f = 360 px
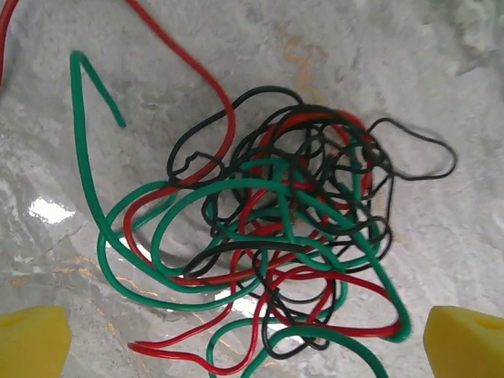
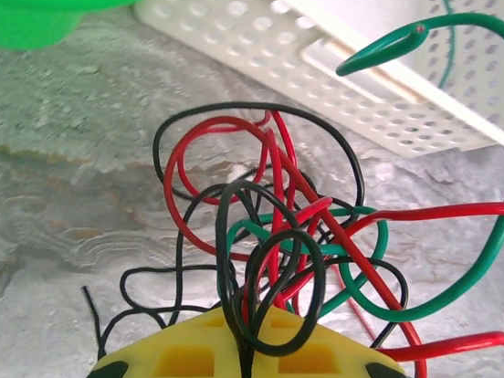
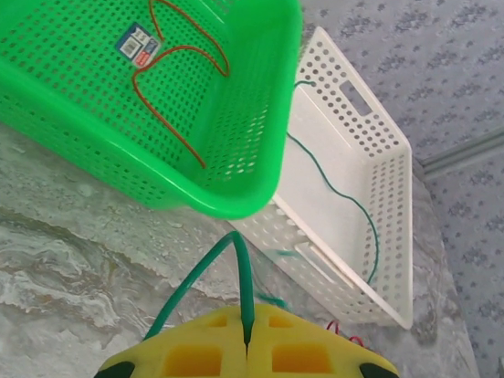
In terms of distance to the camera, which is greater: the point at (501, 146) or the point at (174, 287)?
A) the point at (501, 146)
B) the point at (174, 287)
A
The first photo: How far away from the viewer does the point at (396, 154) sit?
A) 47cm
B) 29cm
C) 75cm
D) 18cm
D
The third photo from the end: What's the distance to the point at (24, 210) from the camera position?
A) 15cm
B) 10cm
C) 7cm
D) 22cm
A
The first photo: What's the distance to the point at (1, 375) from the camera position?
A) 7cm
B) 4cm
A
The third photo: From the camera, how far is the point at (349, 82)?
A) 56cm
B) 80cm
A
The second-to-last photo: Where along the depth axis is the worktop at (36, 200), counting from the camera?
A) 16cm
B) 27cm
A
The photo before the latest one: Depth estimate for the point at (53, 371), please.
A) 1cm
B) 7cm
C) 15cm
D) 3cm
C
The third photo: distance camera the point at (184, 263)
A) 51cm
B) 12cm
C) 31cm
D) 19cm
C
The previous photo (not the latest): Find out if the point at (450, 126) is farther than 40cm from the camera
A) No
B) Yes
A
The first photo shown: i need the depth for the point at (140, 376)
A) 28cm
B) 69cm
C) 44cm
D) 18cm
D
